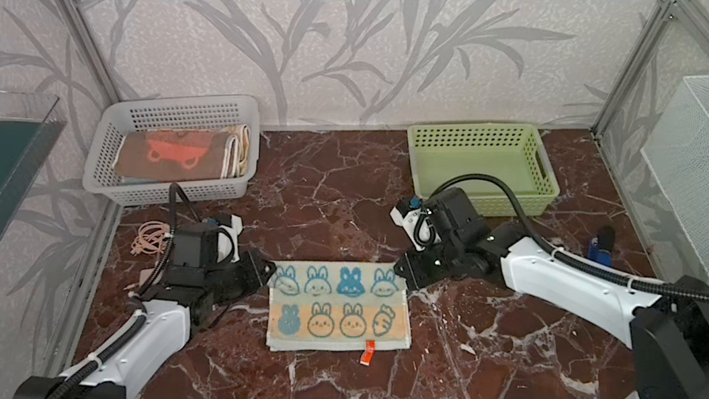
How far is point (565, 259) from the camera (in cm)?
57.9
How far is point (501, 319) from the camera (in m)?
0.94
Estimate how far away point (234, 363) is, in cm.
88.2
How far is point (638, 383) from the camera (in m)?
0.49
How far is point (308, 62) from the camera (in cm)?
114.5
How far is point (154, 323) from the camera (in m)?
0.58
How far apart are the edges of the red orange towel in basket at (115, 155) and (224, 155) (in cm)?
24.6
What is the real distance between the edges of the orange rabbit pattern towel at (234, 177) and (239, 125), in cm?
12.3
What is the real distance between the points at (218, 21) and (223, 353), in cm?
67.1
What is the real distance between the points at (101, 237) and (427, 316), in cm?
71.9
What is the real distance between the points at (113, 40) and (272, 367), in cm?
76.8
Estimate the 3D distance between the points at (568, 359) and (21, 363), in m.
0.98
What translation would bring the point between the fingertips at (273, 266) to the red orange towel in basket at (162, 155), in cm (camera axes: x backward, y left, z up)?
-20.8, 27.8, 21.1
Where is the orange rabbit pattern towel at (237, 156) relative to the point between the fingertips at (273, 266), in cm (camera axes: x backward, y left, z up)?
-20.2, 10.9, 20.8
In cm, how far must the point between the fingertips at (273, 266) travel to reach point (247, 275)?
10.4
